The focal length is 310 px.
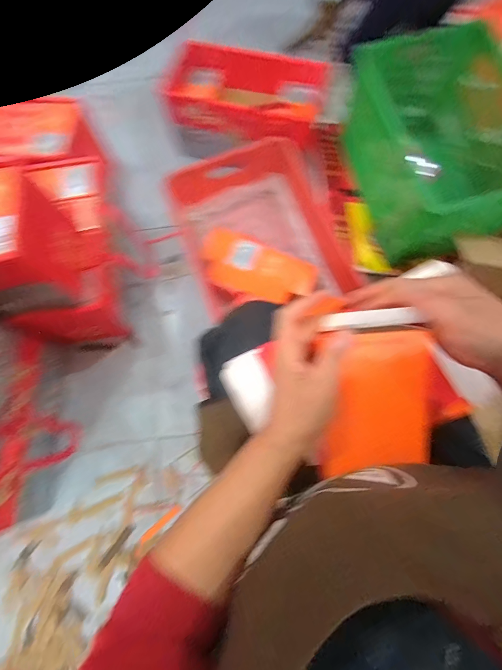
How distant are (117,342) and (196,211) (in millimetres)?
430

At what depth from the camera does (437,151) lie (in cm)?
98.2

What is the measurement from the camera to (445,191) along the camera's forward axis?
1.022 meters

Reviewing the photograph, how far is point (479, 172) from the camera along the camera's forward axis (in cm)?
89.4

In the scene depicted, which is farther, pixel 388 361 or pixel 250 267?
pixel 250 267

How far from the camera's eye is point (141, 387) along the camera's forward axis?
0.817m

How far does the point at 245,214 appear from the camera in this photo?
3.020 ft

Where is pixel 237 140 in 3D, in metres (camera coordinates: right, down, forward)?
(-0.041, -0.574, 0.922)

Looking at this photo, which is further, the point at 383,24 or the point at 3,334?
the point at 383,24

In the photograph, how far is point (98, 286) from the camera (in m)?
0.742

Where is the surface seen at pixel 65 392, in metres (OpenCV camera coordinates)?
(-0.440, 0.137, 0.740)

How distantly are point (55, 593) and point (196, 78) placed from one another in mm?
1327

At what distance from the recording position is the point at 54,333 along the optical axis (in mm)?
715

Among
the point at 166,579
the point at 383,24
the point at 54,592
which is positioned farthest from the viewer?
the point at 383,24

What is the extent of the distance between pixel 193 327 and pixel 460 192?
3.071 feet

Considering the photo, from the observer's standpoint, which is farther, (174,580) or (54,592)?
(54,592)

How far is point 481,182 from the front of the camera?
91.0 centimetres

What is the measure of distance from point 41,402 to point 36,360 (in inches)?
3.73

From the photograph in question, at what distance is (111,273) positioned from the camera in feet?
2.521

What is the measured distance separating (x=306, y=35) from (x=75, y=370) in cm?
125.0

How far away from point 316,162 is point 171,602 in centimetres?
104.8

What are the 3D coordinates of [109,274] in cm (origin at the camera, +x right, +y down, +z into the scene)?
(-34.5, -14.9, 76.5)

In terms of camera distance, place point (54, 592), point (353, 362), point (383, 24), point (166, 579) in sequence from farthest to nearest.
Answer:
point (383, 24)
point (54, 592)
point (353, 362)
point (166, 579)
